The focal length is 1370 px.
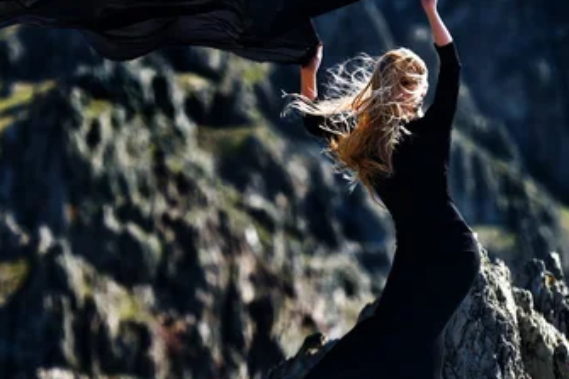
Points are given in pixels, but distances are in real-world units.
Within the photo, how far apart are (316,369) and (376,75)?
433 centimetres

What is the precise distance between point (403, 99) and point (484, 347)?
7.34 m

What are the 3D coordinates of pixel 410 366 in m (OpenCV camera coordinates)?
(1.77, 2.49, 19.34)

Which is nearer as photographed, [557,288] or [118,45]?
[118,45]

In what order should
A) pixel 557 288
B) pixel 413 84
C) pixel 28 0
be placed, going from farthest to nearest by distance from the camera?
pixel 557 288 > pixel 28 0 > pixel 413 84

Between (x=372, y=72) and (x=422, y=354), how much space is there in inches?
159

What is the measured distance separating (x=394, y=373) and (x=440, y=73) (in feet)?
13.9

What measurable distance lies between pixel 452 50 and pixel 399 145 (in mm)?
1509

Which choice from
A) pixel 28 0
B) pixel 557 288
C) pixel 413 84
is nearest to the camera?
pixel 413 84

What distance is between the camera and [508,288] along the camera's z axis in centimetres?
2621

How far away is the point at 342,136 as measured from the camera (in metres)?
19.2

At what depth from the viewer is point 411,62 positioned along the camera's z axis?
19.2 m

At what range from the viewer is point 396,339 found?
766 inches

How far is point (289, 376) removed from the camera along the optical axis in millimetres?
31785

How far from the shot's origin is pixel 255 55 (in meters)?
23.2

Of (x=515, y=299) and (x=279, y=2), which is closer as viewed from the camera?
(x=279, y=2)

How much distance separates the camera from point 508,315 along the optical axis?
25.3m

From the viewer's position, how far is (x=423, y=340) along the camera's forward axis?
19.5 meters

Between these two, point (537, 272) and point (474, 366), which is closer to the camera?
point (474, 366)

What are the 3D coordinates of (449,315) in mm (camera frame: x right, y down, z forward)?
(2362, 1802, 19642)

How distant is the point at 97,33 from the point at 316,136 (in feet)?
17.1

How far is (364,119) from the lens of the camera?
19.0 metres

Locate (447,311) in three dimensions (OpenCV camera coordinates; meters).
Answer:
(2.33, 1.75, 19.59)
